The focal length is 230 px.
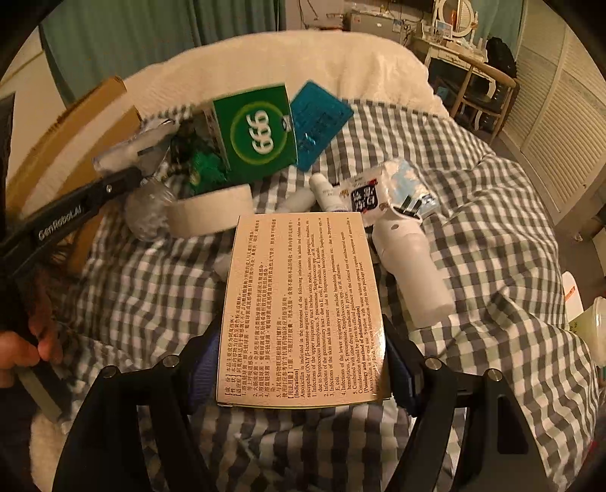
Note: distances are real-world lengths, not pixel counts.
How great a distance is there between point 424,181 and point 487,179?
0.09m

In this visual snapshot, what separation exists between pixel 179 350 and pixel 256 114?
0.693ft

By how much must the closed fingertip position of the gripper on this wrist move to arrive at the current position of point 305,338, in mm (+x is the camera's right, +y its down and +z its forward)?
(0, -2, -38)

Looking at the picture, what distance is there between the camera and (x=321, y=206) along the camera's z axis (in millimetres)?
225

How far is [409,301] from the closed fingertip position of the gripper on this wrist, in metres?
0.07

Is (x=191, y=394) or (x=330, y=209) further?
(x=330, y=209)

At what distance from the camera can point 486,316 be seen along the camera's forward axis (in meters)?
0.14

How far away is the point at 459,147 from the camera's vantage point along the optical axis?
25.6cm

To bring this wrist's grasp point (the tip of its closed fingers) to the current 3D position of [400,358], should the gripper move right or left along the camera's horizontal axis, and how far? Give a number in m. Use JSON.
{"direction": "right", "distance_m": 0.036}

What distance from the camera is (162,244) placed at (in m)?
0.22

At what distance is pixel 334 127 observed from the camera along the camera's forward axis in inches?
8.82

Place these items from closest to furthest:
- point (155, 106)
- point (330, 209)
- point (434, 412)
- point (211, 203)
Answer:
point (434, 412), point (211, 203), point (330, 209), point (155, 106)

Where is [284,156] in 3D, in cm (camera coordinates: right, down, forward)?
(-1.8, -9.5, 21.7)

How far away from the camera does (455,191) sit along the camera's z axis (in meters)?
0.22

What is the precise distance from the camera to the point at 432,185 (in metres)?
0.24

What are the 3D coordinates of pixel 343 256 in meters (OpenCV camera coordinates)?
(0.020, 0.001, 0.113)

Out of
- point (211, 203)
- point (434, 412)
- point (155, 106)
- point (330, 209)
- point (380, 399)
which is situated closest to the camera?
point (434, 412)

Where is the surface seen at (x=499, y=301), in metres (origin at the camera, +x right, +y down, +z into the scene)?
(0.152, 0.037, 0.131)

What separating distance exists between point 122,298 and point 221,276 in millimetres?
124

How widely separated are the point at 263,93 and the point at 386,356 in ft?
0.71

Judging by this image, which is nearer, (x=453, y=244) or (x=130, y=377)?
(x=130, y=377)

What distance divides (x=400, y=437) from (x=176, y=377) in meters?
0.12

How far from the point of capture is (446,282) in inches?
6.18

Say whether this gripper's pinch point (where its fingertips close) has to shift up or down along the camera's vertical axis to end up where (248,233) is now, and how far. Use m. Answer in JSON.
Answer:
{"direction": "up", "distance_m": 0.047}

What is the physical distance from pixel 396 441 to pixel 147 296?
0.769 feet

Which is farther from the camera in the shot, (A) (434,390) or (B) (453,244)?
(B) (453,244)

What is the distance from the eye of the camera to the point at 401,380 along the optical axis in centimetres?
7.2
